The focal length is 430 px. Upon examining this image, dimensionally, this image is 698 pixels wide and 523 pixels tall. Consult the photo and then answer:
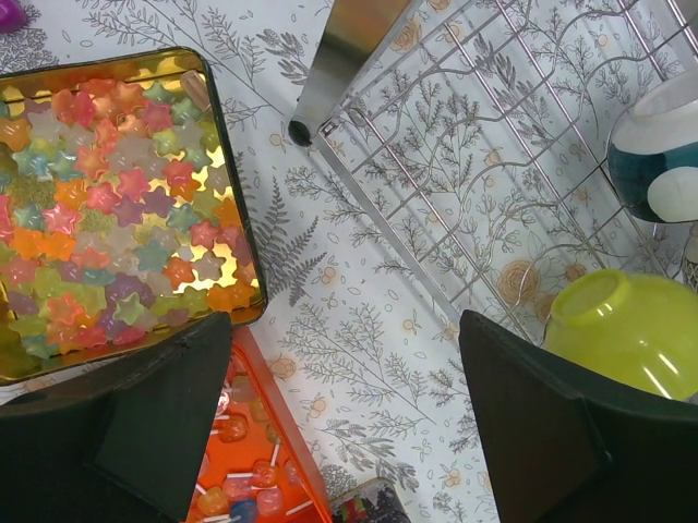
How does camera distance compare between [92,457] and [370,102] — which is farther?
[370,102]

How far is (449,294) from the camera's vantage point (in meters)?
0.354

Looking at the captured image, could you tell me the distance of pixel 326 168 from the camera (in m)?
0.319

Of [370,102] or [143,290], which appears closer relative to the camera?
[143,290]

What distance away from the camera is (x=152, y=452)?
9.1cm

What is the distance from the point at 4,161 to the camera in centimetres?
27.4

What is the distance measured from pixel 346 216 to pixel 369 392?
0.478ft

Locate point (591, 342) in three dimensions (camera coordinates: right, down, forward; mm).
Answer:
(155, 49, 271)

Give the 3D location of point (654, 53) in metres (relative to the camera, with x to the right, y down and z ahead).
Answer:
(0.257, -0.179, 0.357)

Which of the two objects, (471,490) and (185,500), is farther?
(471,490)

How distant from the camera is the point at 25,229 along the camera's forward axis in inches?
10.99

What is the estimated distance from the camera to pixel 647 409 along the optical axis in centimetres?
6.8

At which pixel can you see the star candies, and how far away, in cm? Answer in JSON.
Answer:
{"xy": [109, 196], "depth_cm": 28.7}

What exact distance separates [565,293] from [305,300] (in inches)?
7.50

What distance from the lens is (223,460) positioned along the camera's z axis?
333 mm

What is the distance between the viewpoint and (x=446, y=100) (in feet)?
1.080

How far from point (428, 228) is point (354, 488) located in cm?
22.8

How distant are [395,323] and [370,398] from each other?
6.6 centimetres
